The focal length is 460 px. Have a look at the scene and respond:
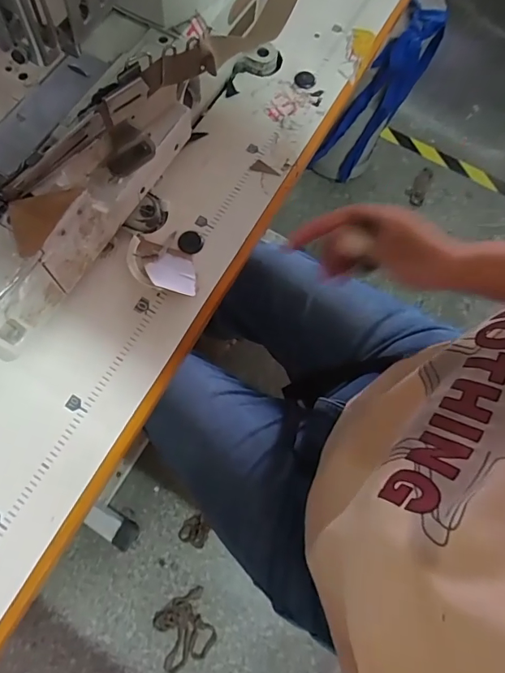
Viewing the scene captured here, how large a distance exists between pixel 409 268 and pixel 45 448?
0.34 meters

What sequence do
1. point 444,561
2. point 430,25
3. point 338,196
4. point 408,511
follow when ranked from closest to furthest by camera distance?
point 444,561 < point 408,511 < point 430,25 < point 338,196

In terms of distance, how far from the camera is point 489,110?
1619mm

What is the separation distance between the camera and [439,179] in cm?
147.5

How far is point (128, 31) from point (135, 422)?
347 mm

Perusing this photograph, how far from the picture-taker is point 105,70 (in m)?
0.35

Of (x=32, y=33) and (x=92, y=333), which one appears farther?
(x=92, y=333)

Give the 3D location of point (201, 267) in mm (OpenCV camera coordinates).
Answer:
(-49, -67, 420)

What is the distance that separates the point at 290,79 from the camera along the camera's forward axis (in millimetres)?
493

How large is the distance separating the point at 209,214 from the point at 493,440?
295mm

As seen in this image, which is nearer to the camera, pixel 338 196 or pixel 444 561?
pixel 444 561

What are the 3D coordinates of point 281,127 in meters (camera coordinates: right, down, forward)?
(0.030, -0.227, 0.474)

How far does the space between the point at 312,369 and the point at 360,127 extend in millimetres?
835

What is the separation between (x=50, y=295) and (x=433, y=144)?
60.79 inches

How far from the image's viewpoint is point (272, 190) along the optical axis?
0.45 metres

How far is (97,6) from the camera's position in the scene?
20.1cm

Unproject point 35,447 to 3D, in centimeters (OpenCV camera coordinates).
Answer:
(-17.7, 8.8, 36.5)

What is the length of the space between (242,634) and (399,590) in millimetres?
961

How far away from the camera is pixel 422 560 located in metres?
0.24

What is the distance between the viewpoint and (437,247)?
40.1 cm

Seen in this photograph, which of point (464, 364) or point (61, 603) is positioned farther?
point (61, 603)

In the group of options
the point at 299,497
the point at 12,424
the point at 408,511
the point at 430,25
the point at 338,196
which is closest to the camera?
the point at 408,511

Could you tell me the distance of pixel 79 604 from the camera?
1026 mm
